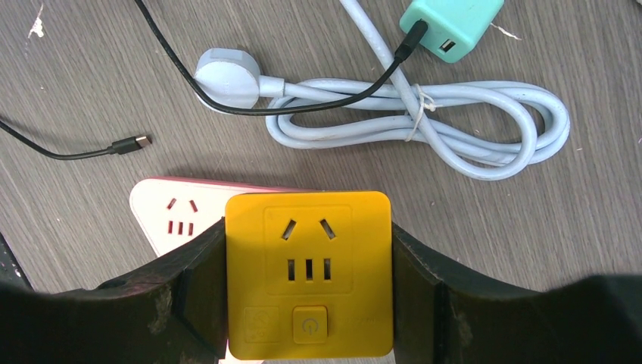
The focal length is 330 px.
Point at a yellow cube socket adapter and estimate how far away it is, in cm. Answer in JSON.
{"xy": [308, 240], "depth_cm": 11.5}
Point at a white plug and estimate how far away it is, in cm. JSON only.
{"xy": [228, 76], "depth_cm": 17.3}
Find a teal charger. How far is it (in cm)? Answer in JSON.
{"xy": [458, 19], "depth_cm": 16.5}
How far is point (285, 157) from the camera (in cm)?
21.8
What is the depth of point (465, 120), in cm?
20.7
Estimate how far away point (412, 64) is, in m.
0.202
